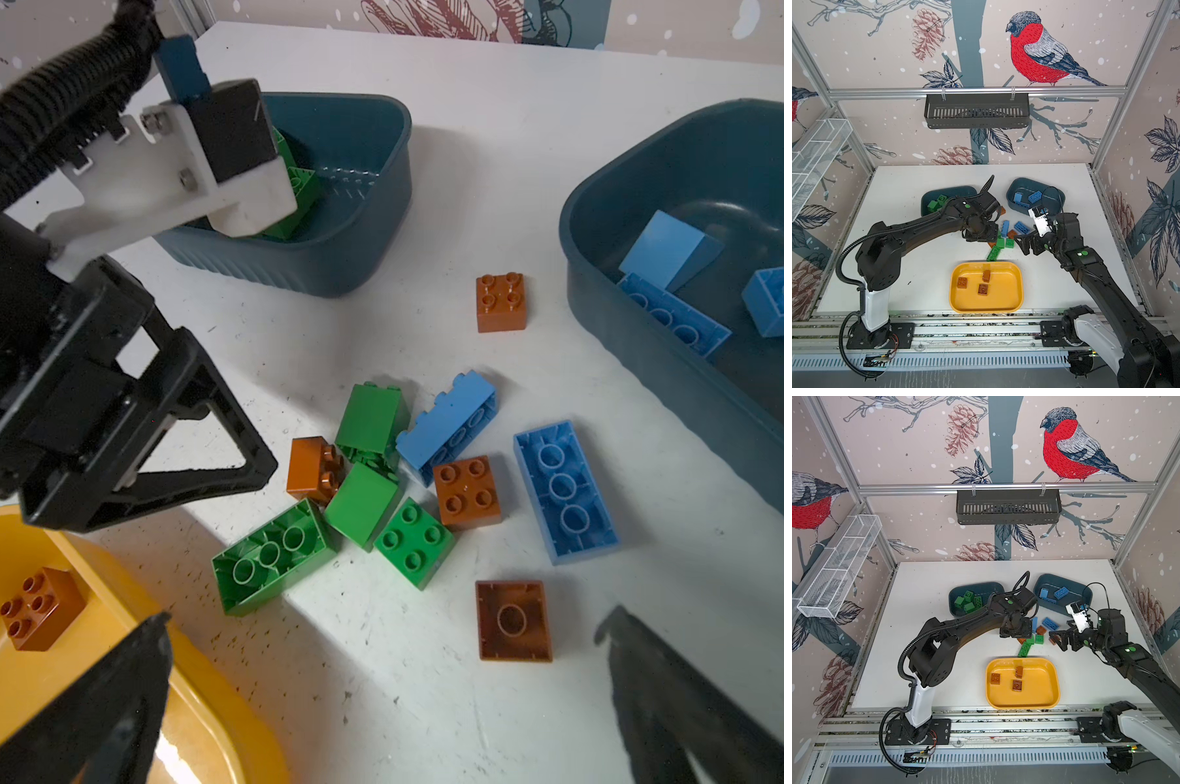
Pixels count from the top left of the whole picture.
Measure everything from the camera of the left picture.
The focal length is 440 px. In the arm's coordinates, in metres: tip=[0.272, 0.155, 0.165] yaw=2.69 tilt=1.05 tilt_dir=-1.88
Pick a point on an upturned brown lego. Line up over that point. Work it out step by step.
Upturned brown lego: at (512, 621)
Going straight down, the gripper lands at: (457, 662)
Gap right in the image ≈ 0.029 m
Gap up in the image ≈ 0.014 m
Image right, in the arm's axes = (cos(yaw), sin(yaw)) = (cos(2.69), sin(2.69)) = (-0.900, 0.436)
Image up, in the arm's axes = (-sin(yaw), cos(yaw)) = (-0.436, -0.900)
Move = gap right · image right + gap up · image up = 0.029 · (-0.900, 0.436) + 0.014 · (-0.436, -0.900) = (-0.032, 0.000) m
Target = tip + move = (0.272, 0.155) + (-0.032, 0.000) = (0.240, 0.155) m
Length of the move = √((-0.032)² + 0.000²) = 0.032 m
Lined up already (within 0.02 m)? 0.032 ≥ 0.02, so no
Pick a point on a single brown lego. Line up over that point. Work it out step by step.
Single brown lego: at (501, 303)
Going straight down, the gripper lands at: (457, 662)
Gap right in the image ≈ 0.047 m
Gap up in the image ≈ 0.192 m
Image right, in the arm's axes = (cos(yaw), sin(yaw)) = (cos(2.69), sin(2.69)) = (-0.900, 0.436)
Image up, in the arm's axes = (-sin(yaw), cos(yaw)) = (-0.436, -0.900)
Move = gap right · image right + gap up · image up = 0.047 · (-0.900, 0.436) + 0.192 · (-0.436, -0.900) = (-0.126, -0.152) m
Target = tip + move = (0.272, 0.155) + (-0.126, -0.152) = (0.146, 0.003) m
Length of the move = √((-0.126)² + (-0.152)²) = 0.197 m
Lined up already (within 0.02 m)? 0.197 ≥ 0.02, so no
